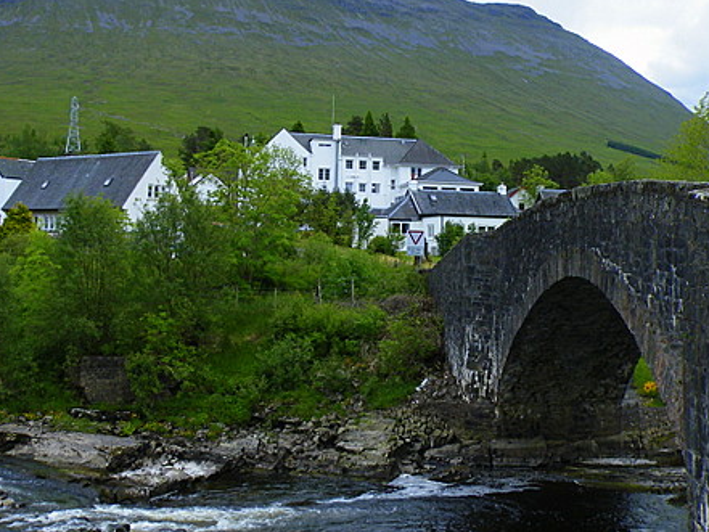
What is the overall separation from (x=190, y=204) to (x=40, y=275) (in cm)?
784

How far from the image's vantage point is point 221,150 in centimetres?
5371

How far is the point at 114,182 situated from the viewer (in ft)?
211

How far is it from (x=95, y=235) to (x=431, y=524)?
19.6 meters

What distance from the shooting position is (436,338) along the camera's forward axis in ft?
113

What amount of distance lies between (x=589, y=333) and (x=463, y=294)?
585 cm

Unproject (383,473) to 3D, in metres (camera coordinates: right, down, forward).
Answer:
(0.92, 6.26, 27.91)

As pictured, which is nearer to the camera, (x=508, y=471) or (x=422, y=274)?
(x=508, y=471)

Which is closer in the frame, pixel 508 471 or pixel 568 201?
pixel 568 201

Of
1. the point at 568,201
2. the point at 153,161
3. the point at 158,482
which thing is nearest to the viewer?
the point at 568,201

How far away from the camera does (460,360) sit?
31839 mm

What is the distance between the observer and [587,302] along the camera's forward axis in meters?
24.7

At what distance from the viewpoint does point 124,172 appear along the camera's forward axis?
212 ft

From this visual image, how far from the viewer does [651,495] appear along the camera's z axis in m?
24.5

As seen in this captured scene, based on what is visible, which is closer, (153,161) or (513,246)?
(513,246)

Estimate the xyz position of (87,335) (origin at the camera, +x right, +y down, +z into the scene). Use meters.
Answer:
(-9.84, 2.52, 35.50)

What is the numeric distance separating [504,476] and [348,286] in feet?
52.4

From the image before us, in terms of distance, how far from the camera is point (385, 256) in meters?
54.8

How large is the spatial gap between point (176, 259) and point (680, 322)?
84.1ft

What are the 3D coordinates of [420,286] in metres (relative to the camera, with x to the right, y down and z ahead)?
(2.84, 0.89, 38.66)

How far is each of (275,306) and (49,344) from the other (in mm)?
8917

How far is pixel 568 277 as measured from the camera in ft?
72.8

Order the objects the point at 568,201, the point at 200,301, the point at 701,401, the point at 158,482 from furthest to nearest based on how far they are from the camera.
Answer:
the point at 200,301 > the point at 158,482 > the point at 568,201 > the point at 701,401
